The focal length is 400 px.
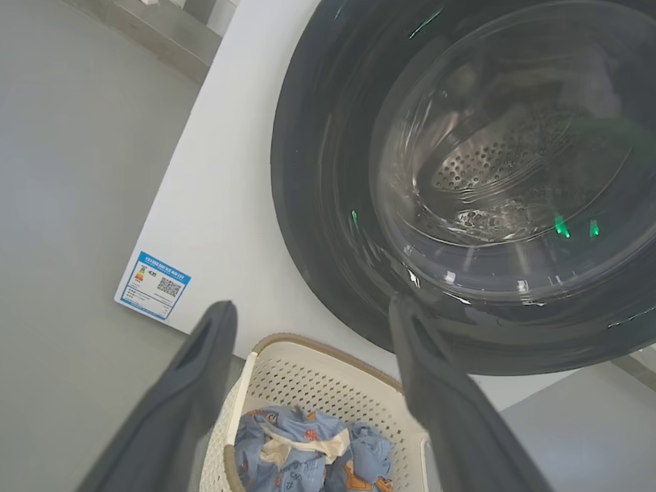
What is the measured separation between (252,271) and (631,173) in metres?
0.411

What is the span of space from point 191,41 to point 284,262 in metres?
0.639

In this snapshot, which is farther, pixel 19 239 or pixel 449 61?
pixel 19 239

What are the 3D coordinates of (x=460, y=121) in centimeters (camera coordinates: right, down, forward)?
(12.9, -12.1, 38.6)

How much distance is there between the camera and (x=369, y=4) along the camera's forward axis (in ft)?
0.898

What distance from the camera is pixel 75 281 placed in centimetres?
53.9

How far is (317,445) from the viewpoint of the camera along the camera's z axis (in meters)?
0.458

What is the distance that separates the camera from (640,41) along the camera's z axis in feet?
0.978

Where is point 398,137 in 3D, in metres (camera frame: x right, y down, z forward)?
(0.066, -0.102, 0.374)

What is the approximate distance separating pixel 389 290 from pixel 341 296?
0.053 meters

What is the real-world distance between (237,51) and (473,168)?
262mm

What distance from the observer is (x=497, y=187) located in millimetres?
433

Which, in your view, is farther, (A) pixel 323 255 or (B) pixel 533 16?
(A) pixel 323 255

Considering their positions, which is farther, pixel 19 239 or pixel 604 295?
pixel 19 239

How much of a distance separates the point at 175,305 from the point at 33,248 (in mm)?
216

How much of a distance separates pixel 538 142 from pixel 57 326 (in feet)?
1.942

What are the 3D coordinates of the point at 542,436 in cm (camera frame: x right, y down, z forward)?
(50.0, 44.4, 93.0)

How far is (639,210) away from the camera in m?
0.397

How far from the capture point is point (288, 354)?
0.535 meters

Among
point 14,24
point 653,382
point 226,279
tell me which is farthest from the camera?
point 653,382

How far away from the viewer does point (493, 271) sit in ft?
1.552

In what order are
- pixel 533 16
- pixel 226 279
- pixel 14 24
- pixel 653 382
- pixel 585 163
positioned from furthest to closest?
pixel 653 382
pixel 14 24
pixel 226 279
pixel 585 163
pixel 533 16

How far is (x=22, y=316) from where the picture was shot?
1.554ft
